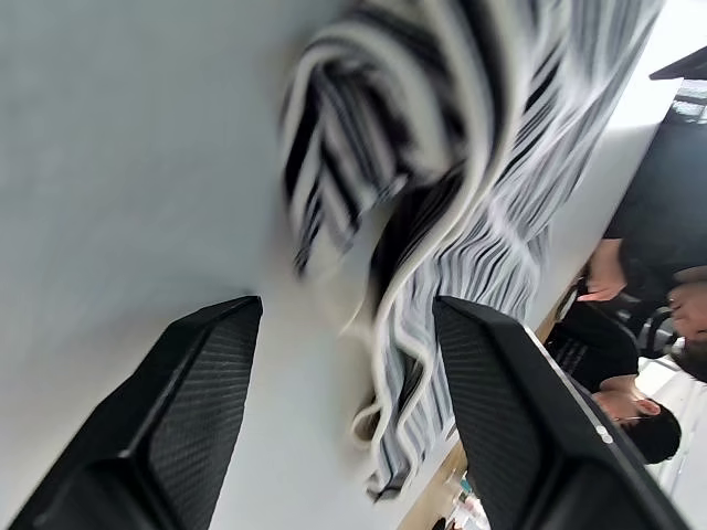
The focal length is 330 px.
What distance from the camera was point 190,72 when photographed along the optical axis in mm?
66

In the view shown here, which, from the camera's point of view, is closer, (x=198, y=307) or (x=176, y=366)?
(x=176, y=366)

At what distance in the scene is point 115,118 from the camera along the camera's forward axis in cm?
6.3

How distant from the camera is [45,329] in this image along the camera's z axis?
0.227ft

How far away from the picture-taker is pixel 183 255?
0.08m

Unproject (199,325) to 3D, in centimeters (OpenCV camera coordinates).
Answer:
(-3.3, 0.9, 7.3)

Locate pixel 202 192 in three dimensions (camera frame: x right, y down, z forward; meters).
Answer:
(-0.034, -0.021, 0.077)

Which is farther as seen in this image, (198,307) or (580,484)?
(198,307)

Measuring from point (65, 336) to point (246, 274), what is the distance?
0.134 ft

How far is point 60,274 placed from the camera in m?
0.07

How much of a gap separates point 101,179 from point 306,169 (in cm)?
4.2

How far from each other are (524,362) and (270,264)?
0.219 ft

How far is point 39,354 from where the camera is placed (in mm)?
70

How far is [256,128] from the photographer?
0.248 feet

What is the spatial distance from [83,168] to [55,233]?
14 mm

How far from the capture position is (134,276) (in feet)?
0.25

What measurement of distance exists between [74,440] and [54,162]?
0.05 meters

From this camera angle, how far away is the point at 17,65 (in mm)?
52

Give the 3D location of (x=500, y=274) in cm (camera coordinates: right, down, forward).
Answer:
(8.7, -0.7, 19.5)

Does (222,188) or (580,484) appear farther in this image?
(222,188)
